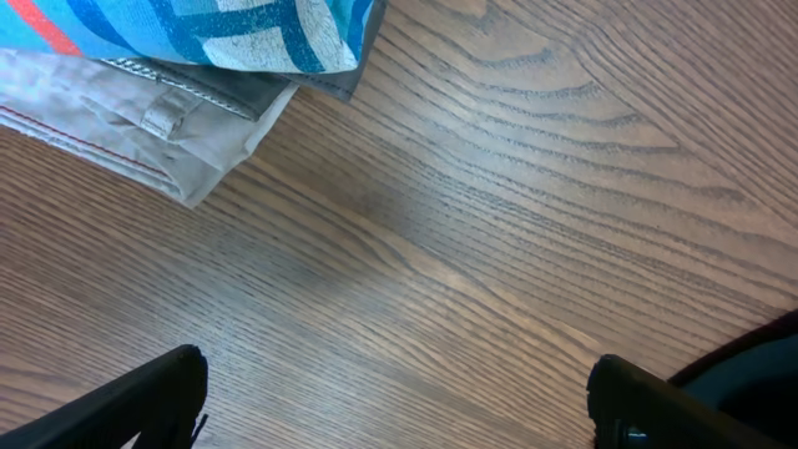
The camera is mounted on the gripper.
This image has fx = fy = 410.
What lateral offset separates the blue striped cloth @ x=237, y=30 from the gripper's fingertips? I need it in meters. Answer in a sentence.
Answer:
For the fingers to line up with the blue striped cloth @ x=237, y=30, the hand should shift 0.045 meters to the left.
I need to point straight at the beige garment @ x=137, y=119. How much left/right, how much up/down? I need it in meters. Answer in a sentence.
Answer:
To aim the arm at the beige garment @ x=137, y=119, jog it 0.103 meters to the left and 0.040 meters up.
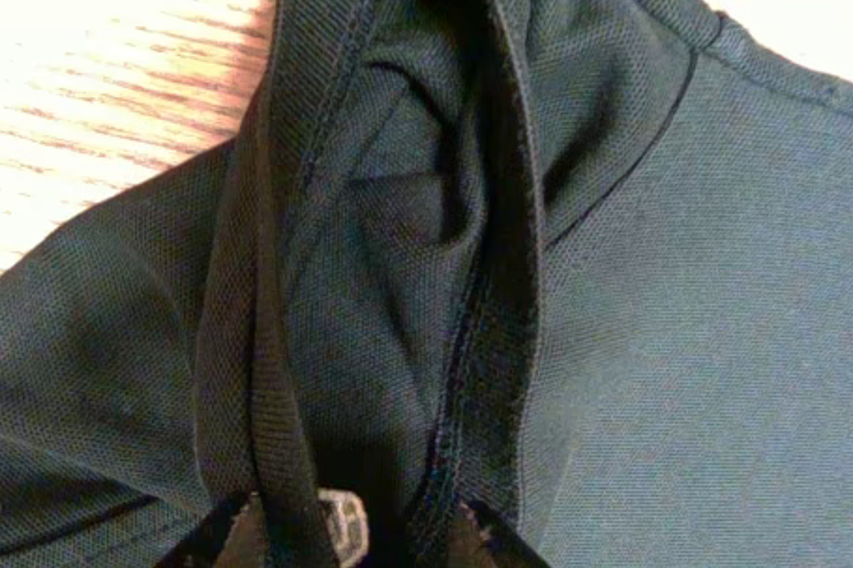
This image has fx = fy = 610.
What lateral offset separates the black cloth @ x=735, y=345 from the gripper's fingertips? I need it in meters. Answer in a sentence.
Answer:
For the fingers to line up with the black cloth @ x=735, y=345, the hand should shift 0.084 meters to the right.
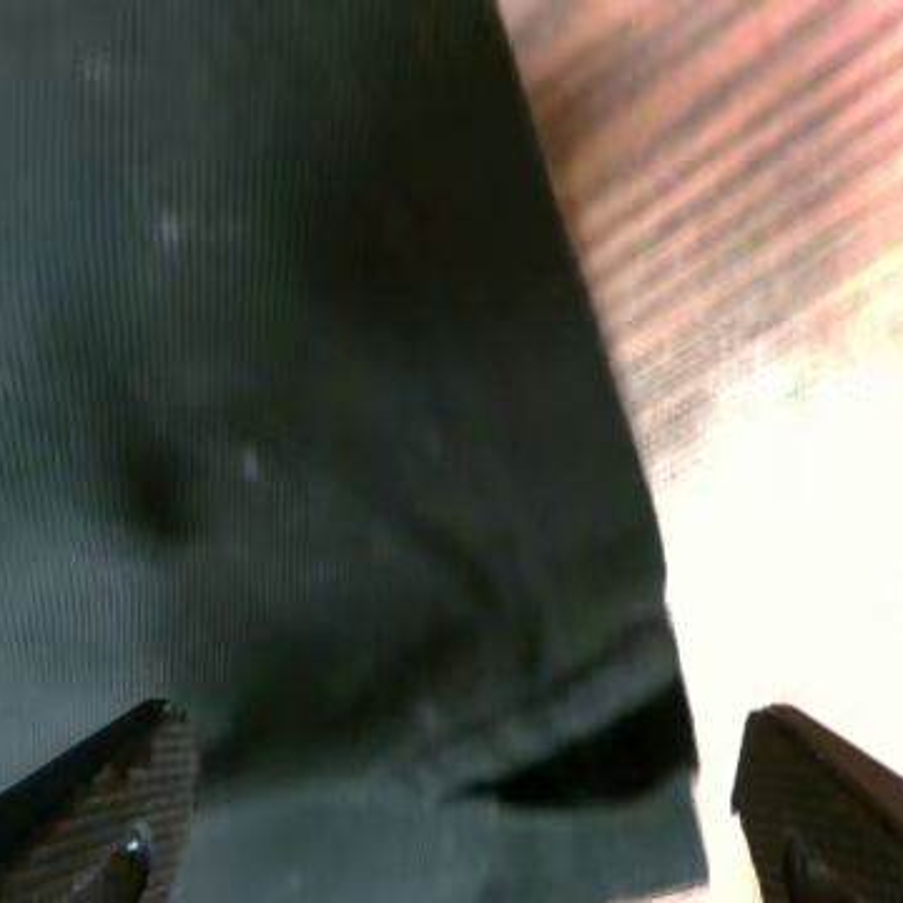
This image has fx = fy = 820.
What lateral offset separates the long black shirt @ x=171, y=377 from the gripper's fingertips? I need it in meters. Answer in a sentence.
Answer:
For the fingers to line up with the long black shirt @ x=171, y=377, the hand should shift 0.041 meters to the left.
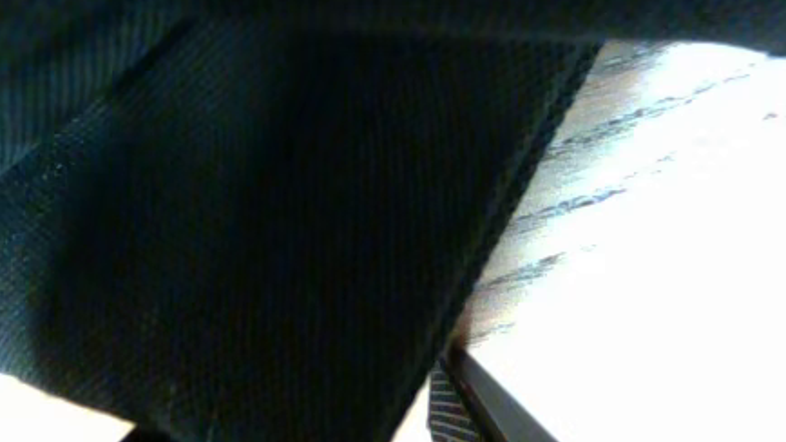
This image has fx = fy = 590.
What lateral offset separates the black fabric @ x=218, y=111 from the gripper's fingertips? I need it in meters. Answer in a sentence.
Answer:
For the fingers to line up with the black fabric @ x=218, y=111, the hand should shift 0.014 meters to the left.
